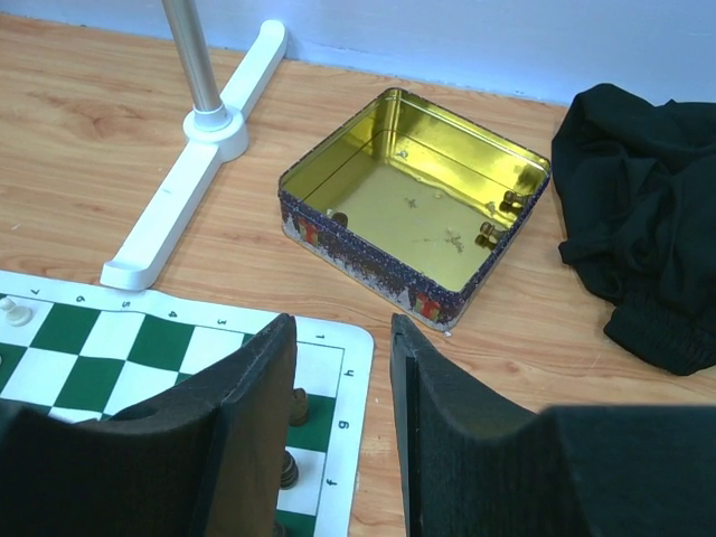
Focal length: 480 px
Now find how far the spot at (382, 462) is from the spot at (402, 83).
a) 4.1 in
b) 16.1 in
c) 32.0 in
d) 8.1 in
b) 16.1 in

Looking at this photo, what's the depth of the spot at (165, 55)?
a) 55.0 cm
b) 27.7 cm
a) 55.0 cm

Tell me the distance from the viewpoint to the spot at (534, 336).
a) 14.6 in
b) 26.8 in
a) 14.6 in

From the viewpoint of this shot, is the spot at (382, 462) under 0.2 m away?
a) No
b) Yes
a) No

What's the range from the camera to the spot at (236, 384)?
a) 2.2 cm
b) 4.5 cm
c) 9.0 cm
c) 9.0 cm

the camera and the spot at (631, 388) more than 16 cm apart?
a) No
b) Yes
b) Yes

